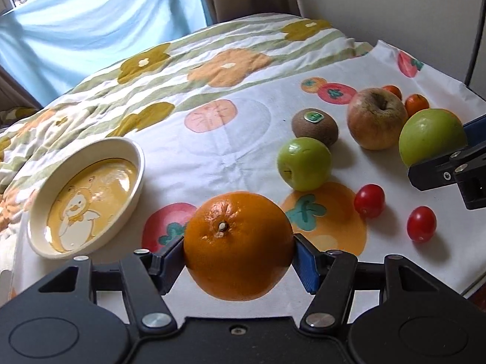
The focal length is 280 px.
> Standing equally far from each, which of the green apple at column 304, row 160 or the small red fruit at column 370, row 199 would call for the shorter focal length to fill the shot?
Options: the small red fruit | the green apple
the green apple
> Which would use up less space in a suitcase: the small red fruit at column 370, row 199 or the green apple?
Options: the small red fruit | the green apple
the small red fruit
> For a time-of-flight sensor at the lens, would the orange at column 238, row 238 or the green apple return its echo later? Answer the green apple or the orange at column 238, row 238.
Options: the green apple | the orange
the green apple
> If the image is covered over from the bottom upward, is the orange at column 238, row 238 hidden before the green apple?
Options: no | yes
yes
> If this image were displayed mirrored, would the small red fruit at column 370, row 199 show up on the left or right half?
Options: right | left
left
